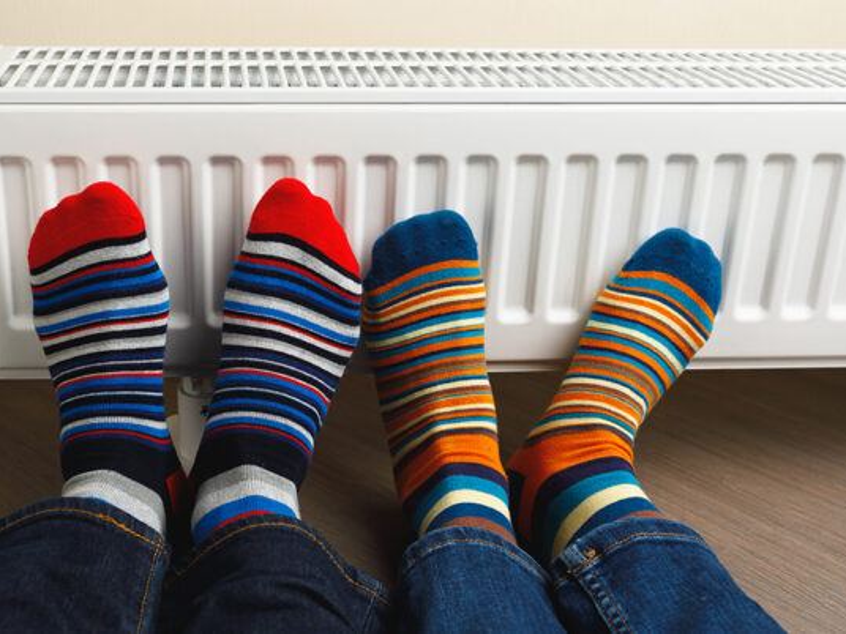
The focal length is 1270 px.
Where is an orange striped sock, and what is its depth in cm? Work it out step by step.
Location: (613, 393)
Endpoints: (534, 554), (692, 238)
Size in the image = sqrt((692 - 534)^2 + (554 - 238)^2) = 353 px
Actual size ≈ 27.3 cm
Depth = focal length * actual size / size in the image = 1270 * 27.3 / 353 = 98.2 cm
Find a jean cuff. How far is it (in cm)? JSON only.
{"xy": [54, 513], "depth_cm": 81.1}
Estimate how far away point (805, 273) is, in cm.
96.7
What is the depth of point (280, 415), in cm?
95.7
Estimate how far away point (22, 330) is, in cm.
95.0
